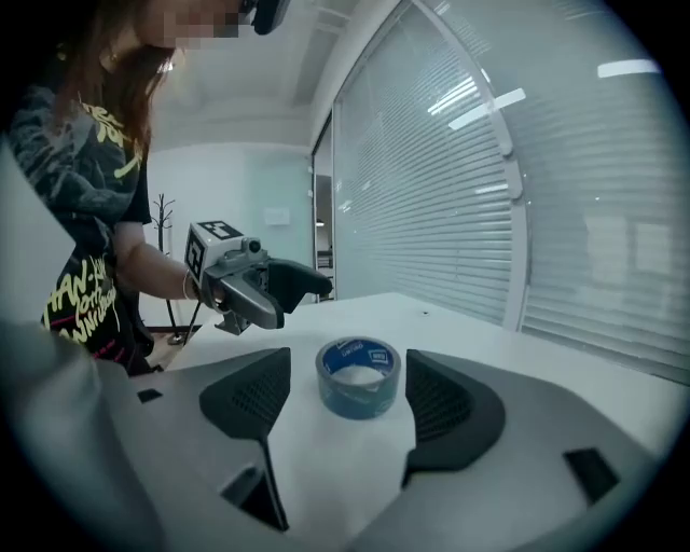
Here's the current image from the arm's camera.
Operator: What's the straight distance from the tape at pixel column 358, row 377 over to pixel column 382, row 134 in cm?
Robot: About 89.0 centimeters, straight-line.
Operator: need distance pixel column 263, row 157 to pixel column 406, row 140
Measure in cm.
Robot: About 199.6 centimeters apart.
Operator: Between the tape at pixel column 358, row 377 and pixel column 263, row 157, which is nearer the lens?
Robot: That would be the tape at pixel column 358, row 377.
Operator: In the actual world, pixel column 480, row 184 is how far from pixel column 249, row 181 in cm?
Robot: I get 220.7 centimeters.
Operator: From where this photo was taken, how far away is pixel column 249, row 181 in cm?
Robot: That's 165.5 centimeters.
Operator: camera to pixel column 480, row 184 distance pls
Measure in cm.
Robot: It's about 29.5 centimeters away.
